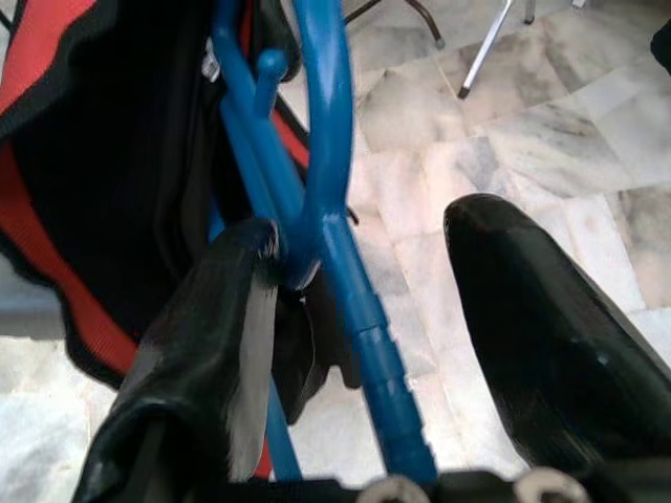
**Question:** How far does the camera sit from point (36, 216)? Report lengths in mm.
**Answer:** 140

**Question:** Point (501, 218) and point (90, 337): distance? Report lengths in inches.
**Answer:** 6.5

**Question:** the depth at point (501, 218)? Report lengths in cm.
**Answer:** 7.7

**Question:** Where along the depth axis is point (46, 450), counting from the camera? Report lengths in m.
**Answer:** 0.837

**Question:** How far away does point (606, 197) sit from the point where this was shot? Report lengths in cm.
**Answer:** 105.9

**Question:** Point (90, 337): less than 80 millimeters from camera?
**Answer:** no

